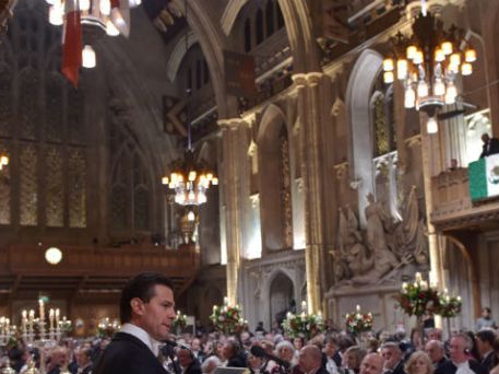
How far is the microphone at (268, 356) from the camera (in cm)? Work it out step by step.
Edges: (250, 348), (290, 364)
Real span parallel to the image plane ≈ 20.6 cm
Apparent span = sqrt((290 - 250)^2 + (364 - 348)^2) = 43 px
Focal length ≈ 650 px
Depth = focal length * real span / apparent span = 650 * 20.6 / 43 = 311.4 cm
